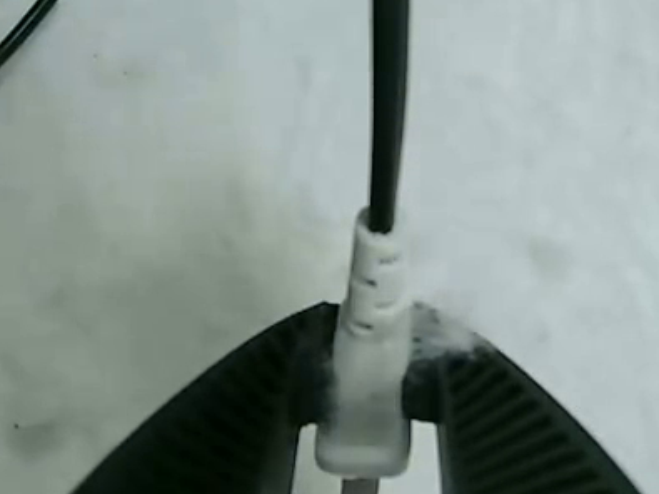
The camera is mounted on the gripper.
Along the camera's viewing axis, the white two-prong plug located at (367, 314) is 4.6 in out.
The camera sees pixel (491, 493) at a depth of 3.7 in.
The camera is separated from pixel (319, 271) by 7.0 in.
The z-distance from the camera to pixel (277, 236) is 7.1 in.
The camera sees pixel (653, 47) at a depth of 6.7 in.
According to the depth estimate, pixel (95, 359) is 7.2 in from the camera.
